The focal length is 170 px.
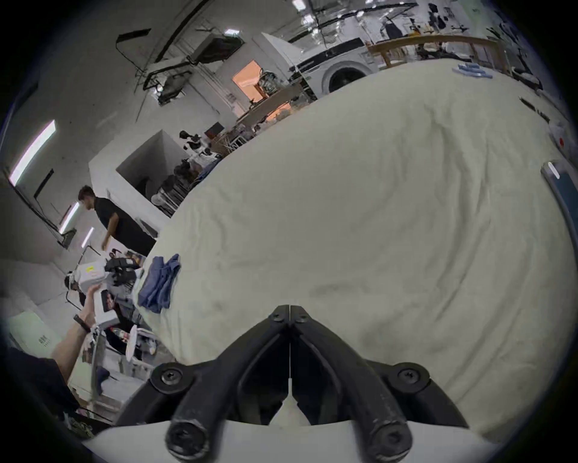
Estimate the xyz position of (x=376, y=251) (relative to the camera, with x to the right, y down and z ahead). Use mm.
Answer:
(81, 18, 145)

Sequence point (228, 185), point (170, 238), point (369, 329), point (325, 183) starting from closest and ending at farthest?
point (369, 329), point (325, 183), point (228, 185), point (170, 238)

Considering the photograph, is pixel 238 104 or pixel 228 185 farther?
pixel 238 104

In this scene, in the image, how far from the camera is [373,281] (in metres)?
0.13

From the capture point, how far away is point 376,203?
173mm

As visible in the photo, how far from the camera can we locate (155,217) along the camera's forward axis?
3.51 metres

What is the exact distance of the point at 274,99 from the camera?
1.27m

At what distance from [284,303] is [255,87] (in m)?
7.34

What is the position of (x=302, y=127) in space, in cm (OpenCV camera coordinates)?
(4.6, -35.2, 51.0)

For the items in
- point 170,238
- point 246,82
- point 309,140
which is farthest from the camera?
point 246,82

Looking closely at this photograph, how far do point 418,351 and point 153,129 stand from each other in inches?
236.55

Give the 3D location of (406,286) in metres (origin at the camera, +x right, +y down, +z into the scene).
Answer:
(0.093, 0.043, 0.111)

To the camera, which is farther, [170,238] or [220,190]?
[170,238]

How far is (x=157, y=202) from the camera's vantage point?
3532mm

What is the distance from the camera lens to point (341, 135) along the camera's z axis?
0.31 m

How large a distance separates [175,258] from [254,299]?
411 mm

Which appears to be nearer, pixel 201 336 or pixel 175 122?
pixel 201 336

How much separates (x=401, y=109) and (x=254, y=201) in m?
0.38

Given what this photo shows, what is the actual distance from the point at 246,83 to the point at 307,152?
23.155ft

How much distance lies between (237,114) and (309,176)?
649.4 cm

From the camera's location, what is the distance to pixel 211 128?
455.2 cm

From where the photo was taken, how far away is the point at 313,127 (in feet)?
1.47

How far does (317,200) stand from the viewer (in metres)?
0.24
